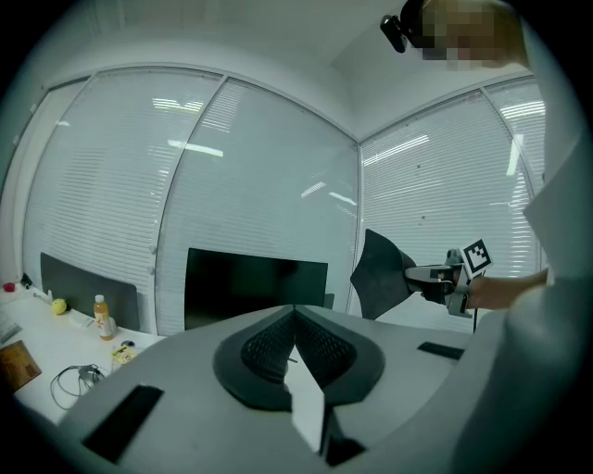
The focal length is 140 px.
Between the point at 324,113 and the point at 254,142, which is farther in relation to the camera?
the point at 324,113

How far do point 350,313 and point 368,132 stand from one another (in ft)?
5.405

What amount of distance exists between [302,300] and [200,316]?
0.425 m

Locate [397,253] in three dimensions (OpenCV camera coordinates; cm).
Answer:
(23.5, 3.8, 27.7)

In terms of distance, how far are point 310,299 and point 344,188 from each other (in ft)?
2.854

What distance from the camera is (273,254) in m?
0.749

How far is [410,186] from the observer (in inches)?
30.08

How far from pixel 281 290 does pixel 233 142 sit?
2.663 ft

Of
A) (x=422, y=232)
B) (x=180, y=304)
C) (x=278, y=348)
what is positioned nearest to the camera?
(x=278, y=348)

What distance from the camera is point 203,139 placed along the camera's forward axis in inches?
22.69

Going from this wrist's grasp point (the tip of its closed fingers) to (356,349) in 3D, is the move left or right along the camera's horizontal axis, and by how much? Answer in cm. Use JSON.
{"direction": "right", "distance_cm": 1.9}

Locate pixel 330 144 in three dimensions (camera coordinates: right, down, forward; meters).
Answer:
(0.291, -0.762, 1.017)

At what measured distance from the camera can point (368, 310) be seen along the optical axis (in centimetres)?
32.1

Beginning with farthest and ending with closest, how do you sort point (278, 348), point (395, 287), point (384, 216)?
point (384, 216), point (395, 287), point (278, 348)

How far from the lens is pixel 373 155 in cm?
105.2

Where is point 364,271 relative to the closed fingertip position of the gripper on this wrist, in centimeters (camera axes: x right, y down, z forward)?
(17.4, 3.9, 22.9)

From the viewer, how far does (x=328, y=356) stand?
6.6 cm

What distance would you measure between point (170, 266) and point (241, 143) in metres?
0.735

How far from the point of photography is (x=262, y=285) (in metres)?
0.533

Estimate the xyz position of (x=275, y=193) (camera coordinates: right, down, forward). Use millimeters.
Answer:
(-110, -249, 770)

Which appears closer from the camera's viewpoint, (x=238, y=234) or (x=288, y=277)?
(x=288, y=277)

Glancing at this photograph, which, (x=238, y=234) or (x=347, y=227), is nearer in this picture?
(x=238, y=234)

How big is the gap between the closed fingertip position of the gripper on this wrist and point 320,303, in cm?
60.9

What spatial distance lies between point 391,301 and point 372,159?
1244 millimetres

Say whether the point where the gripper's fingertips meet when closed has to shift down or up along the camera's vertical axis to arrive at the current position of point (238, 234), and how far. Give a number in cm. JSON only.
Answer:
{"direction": "up", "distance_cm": 6.4}

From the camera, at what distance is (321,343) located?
7.2cm

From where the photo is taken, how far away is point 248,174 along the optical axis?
0.698 m
